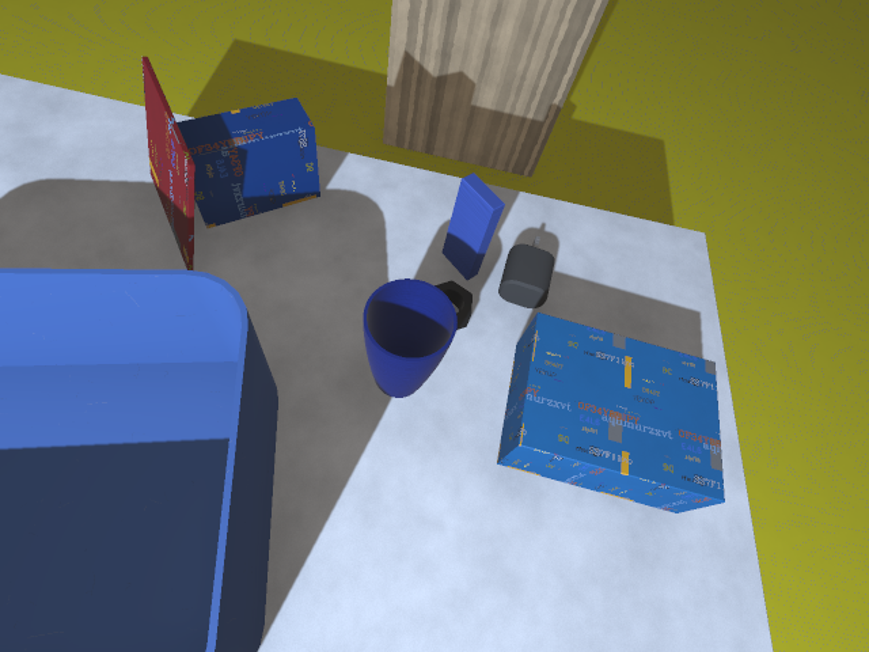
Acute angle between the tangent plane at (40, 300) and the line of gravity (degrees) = 0
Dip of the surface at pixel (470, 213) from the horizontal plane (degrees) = 90
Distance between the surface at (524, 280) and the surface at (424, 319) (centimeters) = 11.1
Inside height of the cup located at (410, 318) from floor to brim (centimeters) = 9.3
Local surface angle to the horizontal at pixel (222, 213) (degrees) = 90
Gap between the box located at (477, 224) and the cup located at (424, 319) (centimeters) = 8.5
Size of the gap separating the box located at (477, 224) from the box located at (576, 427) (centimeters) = 7.6
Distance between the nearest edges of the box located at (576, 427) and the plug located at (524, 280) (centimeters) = 3.8
